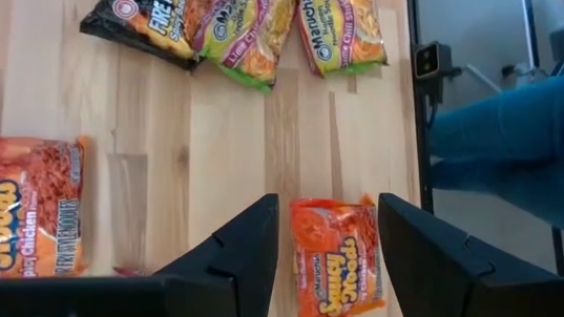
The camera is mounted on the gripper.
Given the surface at (85, 281) and the surface at (516, 60), return the one closer to the camera. The surface at (85, 281)
Given the orange packet near (335, 267) and the surface at (78, 272), return the one closer to the camera. The surface at (78, 272)
Given the surface at (318, 302) and the surface at (402, 208), return the one closer to the camera. The surface at (402, 208)
Given the surface at (324, 246) and the surface at (40, 262), return the one closer to the camera. The surface at (40, 262)
